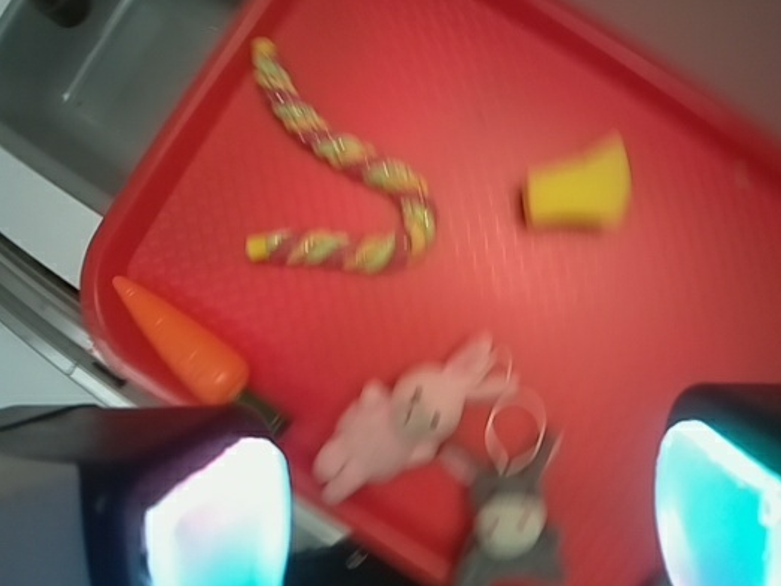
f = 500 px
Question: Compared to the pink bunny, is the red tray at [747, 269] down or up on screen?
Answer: Up.

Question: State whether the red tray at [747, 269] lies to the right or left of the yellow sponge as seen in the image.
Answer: Right.

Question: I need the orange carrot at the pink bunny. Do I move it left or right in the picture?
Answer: Right.

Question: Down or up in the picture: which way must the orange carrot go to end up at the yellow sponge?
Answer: Up.

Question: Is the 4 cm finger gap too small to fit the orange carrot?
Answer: No.

